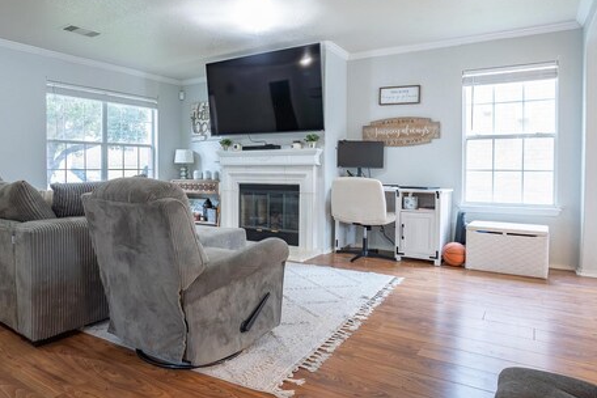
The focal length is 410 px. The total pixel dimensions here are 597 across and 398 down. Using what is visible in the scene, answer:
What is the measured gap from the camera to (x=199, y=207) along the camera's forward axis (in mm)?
6380

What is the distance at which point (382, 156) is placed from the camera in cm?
510

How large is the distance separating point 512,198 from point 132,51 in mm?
4755

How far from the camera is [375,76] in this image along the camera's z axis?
5.21 m

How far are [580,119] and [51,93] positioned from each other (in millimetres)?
5939

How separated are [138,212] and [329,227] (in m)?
3.50

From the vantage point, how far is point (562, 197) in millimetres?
4466

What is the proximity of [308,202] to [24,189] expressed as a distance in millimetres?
3206

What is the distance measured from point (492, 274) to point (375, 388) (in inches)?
108

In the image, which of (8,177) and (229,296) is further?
(8,177)

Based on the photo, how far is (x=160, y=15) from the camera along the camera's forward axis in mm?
3727

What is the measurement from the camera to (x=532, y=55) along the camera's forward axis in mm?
4471

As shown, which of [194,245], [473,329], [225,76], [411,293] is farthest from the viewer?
[225,76]

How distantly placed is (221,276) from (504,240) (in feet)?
10.6

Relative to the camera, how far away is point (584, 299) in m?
3.47

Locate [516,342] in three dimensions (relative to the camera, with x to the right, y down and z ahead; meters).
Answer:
(1.25, 0.83, 2.57)

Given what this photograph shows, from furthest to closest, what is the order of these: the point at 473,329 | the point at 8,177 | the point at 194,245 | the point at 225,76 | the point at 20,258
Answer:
the point at 225,76 > the point at 8,177 > the point at 473,329 > the point at 20,258 > the point at 194,245

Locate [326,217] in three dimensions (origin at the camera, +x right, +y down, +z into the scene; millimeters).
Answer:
(324, 222, 5058)

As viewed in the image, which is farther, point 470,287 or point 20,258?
point 470,287

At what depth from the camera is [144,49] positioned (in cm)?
481

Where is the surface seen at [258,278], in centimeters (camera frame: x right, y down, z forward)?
(-22, 43, 225)

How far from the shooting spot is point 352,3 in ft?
11.8
